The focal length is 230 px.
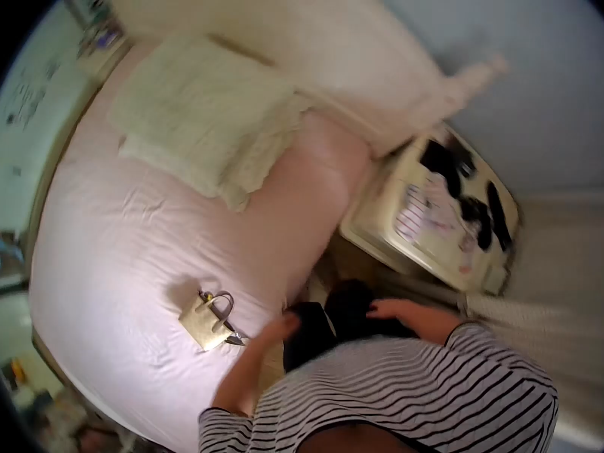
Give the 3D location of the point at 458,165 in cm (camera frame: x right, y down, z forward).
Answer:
(47.7, -19.6, 57.9)

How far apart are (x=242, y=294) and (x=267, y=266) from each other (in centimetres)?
14.6

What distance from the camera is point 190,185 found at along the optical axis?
78.8cm

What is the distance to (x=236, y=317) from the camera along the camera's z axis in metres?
0.804

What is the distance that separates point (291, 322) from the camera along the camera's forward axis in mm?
522

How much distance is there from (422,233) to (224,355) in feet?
2.818

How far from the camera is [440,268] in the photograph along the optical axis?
57.3 cm

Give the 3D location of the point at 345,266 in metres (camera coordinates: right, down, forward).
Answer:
(0.238, 0.221, 1.241)

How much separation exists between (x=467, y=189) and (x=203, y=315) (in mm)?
998

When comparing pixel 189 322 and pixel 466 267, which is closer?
pixel 466 267

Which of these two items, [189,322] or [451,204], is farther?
[189,322]

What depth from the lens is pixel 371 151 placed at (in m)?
0.864

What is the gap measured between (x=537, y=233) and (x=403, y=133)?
0.695 metres

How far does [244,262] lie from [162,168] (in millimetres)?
495

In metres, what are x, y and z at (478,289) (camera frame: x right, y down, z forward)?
(0.569, 0.204, 0.572)

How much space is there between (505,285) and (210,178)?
1100mm

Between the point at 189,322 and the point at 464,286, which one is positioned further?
the point at 189,322

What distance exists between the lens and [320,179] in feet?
2.802

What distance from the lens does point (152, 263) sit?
79.9cm

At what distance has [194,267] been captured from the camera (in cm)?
81.5

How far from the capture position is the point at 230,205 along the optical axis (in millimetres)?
825
